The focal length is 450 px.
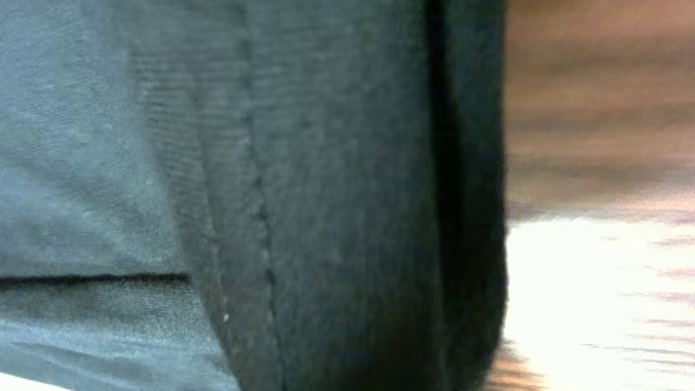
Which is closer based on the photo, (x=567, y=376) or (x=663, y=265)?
(x=663, y=265)

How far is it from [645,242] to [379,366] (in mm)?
49

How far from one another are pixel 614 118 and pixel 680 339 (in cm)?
4.9

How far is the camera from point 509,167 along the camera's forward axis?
0.250 ft

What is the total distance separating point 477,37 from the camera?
0.063 m

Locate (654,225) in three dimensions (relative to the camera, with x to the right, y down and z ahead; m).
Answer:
(0.049, 0.005, 0.073)

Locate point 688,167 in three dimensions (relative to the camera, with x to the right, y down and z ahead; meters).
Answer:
(0.049, -0.004, 0.066)

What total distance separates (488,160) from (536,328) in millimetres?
45

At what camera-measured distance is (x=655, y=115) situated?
0.064 m

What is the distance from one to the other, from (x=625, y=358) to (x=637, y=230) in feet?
0.113

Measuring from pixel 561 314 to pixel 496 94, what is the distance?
50 millimetres

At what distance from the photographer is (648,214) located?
0.073 meters

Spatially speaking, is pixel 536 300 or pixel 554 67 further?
pixel 536 300

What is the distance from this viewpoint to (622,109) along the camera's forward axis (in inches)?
2.55

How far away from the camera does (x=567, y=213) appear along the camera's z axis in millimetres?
78

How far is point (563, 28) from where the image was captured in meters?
0.061

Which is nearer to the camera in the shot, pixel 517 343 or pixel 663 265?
pixel 663 265

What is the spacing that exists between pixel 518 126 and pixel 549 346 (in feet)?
0.178

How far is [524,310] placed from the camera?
0.311 feet

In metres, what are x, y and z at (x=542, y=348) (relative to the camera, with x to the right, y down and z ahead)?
(0.043, 0.034, 0.100)

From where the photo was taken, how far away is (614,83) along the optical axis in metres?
0.063
